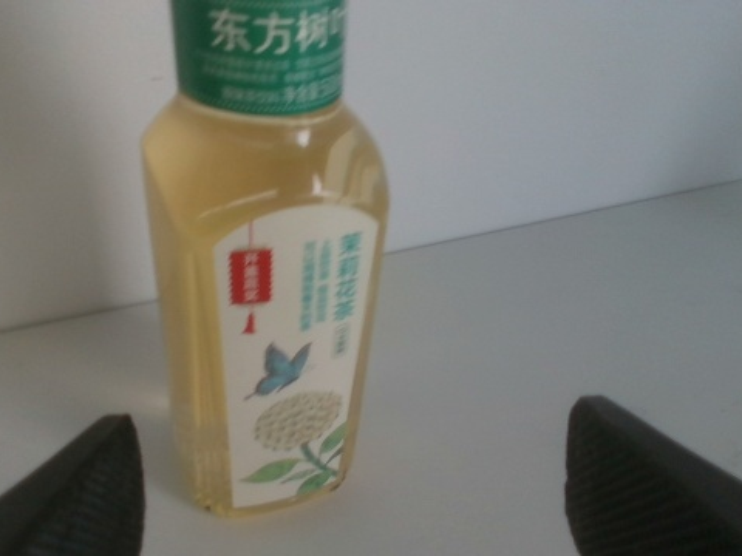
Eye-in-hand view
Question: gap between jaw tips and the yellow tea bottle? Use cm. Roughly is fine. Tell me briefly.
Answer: 8 cm.

